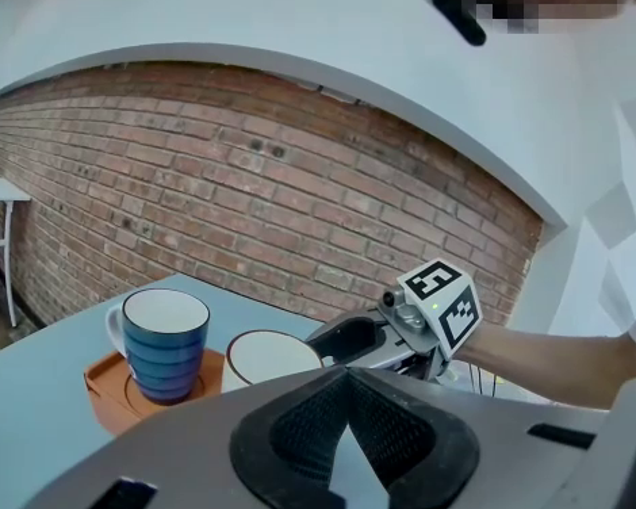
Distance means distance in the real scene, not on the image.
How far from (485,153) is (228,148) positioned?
0.747m

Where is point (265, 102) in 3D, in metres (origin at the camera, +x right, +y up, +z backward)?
(-0.165, 0.458, -0.543)

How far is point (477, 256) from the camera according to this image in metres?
0.592

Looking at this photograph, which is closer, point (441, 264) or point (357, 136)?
point (441, 264)

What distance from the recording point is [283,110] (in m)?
0.546

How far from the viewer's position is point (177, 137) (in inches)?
21.69

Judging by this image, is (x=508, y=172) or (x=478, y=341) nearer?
(x=478, y=341)

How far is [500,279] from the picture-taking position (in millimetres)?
600

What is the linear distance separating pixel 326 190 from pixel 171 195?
48.1 centimetres

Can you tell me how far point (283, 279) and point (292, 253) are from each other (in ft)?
0.267

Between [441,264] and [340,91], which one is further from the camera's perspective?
[340,91]

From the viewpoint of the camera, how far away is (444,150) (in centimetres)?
55.5

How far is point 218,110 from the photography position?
544 mm

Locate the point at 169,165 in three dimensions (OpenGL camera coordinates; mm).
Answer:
(-469, 282, -560)

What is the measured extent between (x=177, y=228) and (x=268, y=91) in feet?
1.627

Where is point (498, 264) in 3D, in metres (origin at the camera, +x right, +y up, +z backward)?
(0.671, -0.027, -0.595)

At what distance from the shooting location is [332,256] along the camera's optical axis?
0.592 m

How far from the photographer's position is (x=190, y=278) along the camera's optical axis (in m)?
0.589

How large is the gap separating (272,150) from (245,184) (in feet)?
0.405

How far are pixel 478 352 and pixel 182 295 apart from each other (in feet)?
1.128

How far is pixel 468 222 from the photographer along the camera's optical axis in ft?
1.902
